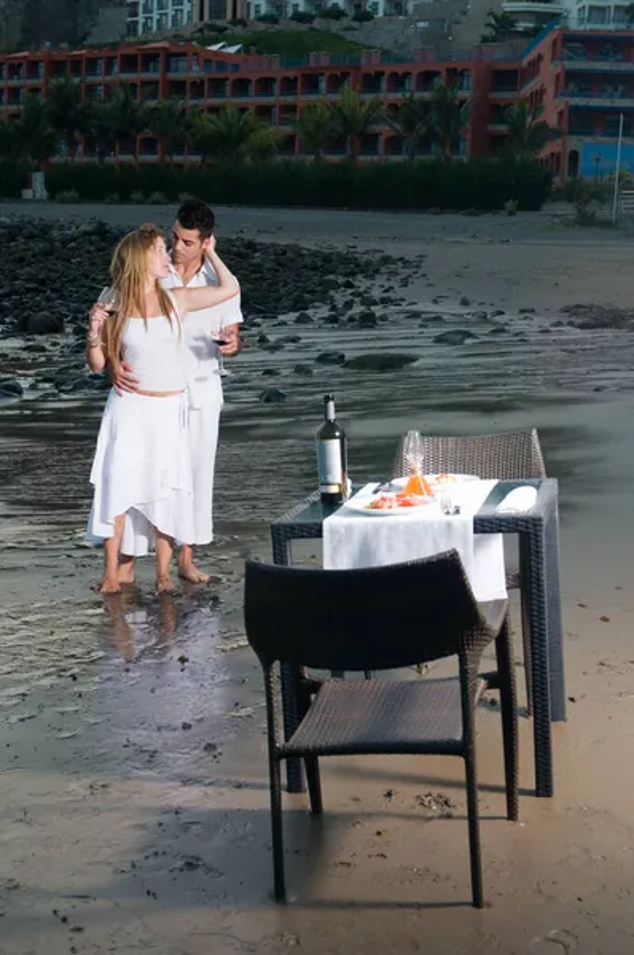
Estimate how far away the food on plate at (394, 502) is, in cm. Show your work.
Endpoints: (366, 505), (429, 501)
Real span ≈ 19.2 cm
Span in pixels = √((429 - 366)² + (505 - 501)²) = 63 px
Focal length ≈ 1890 px
Distance = focal length × real span / span in pixels = 1890 × 19.2 / 63 = 576.0 cm
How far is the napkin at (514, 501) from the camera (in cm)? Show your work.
Endpoints: (499, 503), (536, 503)
Real span ≈ 11.2 cm
Span in pixels = 536 - 499 = 37 px
Distance = focal length × real span / span in pixels = 1890 × 11.2 / 37 = 572.1 cm
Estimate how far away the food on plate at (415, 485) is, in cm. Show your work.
Endpoints: (401, 490), (432, 490)
Real span ≈ 9.5 cm
Span in pixels = 432 - 401 = 31 px
Distance = focal length × real span / span in pixels = 1890 × 9.5 / 31 = 579.2 cm
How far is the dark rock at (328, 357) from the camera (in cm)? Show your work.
Endpoints: (316, 357), (345, 358)
Real span ≈ 31.9 cm
Span in pixels = √((345 - 316)² + (358 - 357)²) = 29 px
Distance = focal length × real span / span in pixels = 1890 × 31.9 / 29 = 2079.0 cm
